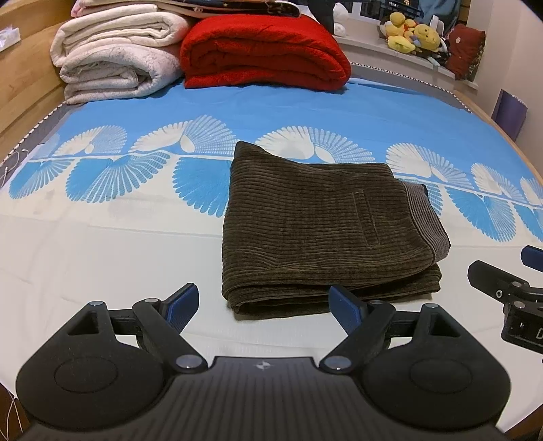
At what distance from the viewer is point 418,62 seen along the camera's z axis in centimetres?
97.9

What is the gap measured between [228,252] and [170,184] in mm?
235

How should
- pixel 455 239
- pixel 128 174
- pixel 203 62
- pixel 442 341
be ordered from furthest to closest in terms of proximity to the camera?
pixel 203 62, pixel 128 174, pixel 455 239, pixel 442 341

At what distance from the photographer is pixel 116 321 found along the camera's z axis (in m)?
0.08

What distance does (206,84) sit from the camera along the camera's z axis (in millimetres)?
758

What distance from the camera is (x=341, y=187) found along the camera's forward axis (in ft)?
1.27

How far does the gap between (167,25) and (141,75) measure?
0.20 meters

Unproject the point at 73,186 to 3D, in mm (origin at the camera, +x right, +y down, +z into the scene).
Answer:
(-457, -98, 457)

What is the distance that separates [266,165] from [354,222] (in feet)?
0.53

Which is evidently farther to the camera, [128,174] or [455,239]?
[128,174]

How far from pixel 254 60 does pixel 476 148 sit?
0.85 meters

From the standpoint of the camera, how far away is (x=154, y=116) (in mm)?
642

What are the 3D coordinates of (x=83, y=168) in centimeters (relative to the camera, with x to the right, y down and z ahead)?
(-46.0, -14.9, 49.6)

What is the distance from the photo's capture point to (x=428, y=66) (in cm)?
98.2

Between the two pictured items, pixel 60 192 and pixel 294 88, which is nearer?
pixel 60 192

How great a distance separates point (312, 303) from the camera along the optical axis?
1.035ft

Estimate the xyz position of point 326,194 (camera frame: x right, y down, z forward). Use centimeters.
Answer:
(9.2, -5.2, 38.4)

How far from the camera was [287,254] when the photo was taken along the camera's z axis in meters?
0.32

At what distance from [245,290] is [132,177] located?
1.216 ft

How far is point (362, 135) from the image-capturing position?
606mm

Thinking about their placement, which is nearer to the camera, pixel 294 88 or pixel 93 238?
pixel 93 238

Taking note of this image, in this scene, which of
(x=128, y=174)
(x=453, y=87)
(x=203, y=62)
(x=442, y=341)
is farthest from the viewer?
(x=453, y=87)

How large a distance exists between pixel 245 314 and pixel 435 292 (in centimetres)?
29.4
